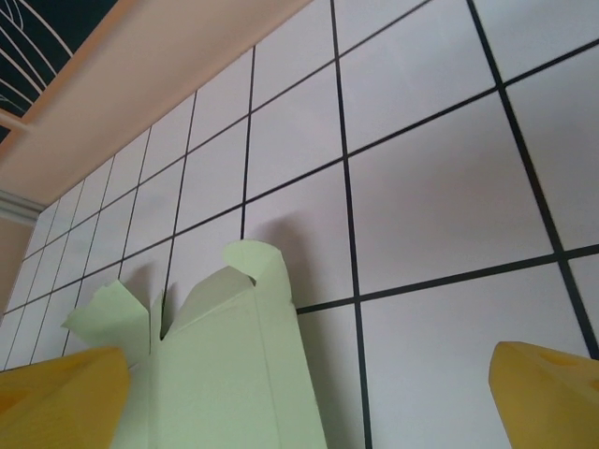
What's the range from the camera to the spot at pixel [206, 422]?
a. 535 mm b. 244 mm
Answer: b.
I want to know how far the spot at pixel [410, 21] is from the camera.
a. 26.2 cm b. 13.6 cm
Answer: a.
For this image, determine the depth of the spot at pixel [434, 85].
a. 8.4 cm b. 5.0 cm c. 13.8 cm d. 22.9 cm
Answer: d.
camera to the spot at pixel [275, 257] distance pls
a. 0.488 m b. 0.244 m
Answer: b.
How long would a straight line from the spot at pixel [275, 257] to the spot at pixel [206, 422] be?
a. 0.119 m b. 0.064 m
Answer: a.
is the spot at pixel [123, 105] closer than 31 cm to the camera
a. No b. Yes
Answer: a.
